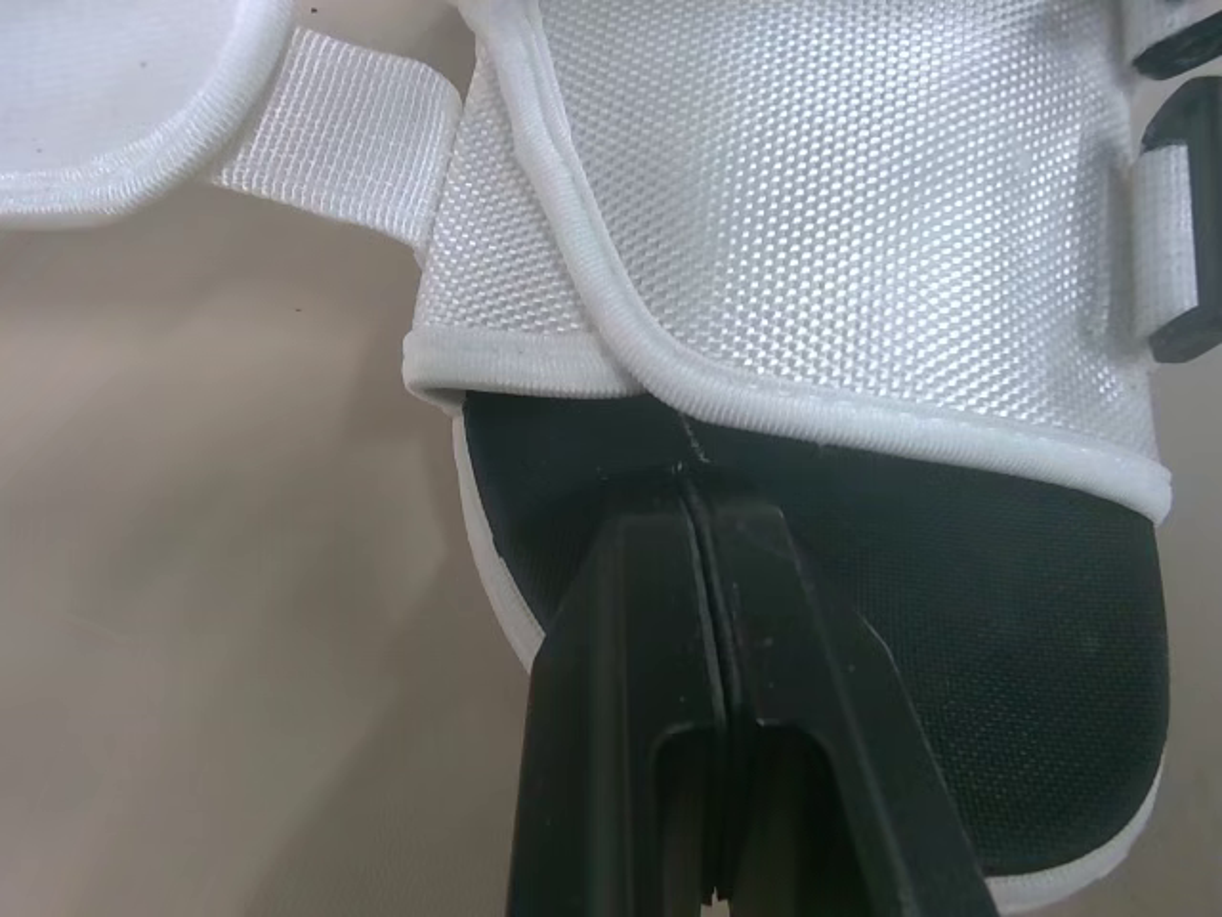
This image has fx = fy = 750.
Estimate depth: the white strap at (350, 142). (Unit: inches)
4.1
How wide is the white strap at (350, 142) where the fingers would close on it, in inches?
1.0
